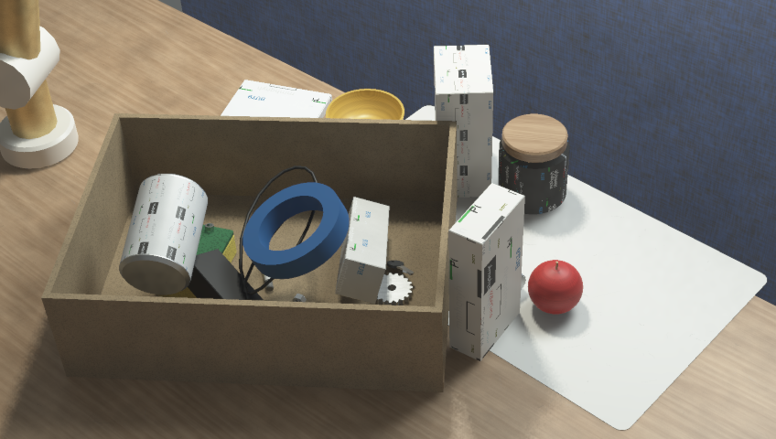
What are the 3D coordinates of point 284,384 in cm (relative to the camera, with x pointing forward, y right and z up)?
(133.1, -10.8, -17.2)

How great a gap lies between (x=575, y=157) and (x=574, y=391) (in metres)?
0.723

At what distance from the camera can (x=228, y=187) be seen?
1.546 m

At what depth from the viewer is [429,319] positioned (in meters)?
1.245

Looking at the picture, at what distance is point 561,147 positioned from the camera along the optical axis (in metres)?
1.456

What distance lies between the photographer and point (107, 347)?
1.316 metres

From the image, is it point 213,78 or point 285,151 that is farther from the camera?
point 213,78

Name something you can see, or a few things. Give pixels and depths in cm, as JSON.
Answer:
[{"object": "box", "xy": [485, 271], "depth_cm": 126.3}]

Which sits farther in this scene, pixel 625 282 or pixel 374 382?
pixel 625 282

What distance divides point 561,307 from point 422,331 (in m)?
0.186

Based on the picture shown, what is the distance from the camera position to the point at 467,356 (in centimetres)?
135.4

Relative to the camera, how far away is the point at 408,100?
2.172 meters

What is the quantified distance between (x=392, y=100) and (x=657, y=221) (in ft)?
1.238

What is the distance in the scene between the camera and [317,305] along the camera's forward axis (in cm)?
124.9

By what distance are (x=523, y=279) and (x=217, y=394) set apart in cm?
35.7

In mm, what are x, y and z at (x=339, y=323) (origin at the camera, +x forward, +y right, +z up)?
(1260, -48, -103)

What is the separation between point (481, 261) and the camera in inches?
49.02

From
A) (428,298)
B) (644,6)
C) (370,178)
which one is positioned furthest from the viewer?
(644,6)
